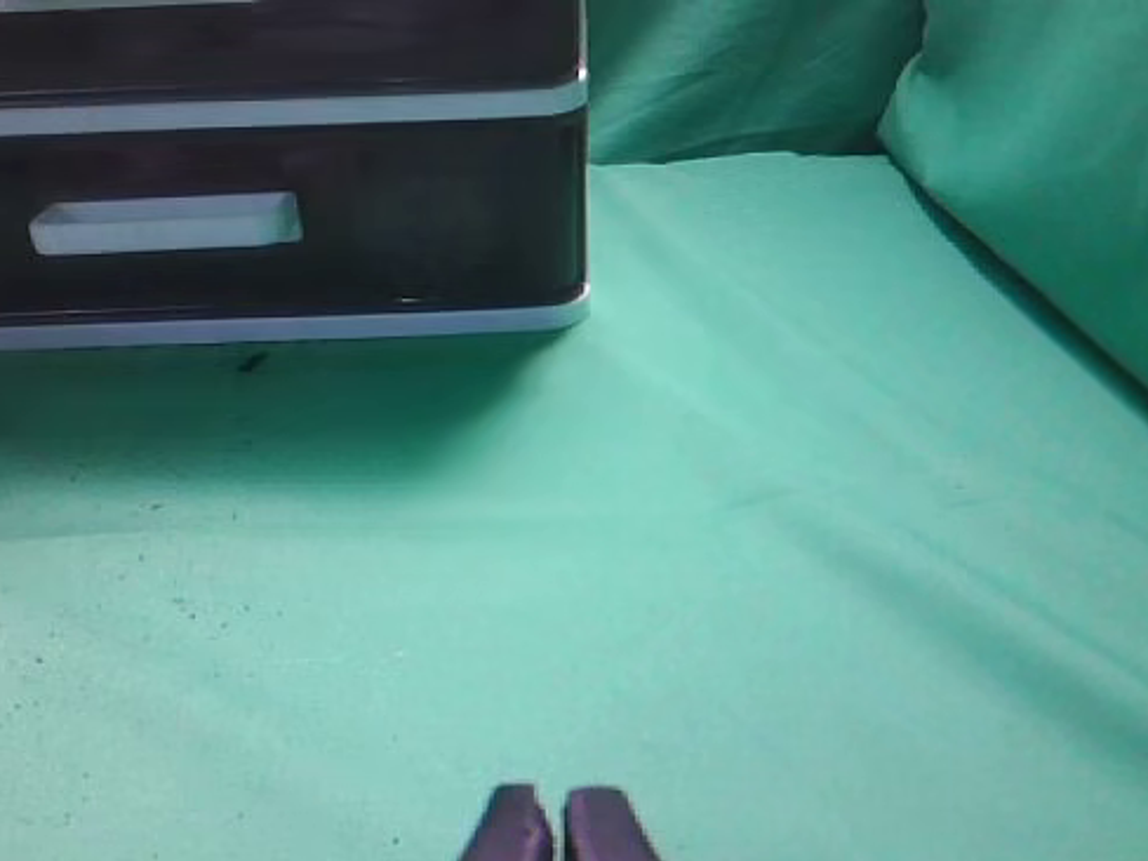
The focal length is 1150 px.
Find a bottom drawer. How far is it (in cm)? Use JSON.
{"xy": [203, 224], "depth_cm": 45.6}
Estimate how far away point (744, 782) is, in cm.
31.2
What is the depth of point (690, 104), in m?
0.669
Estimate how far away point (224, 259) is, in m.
0.485
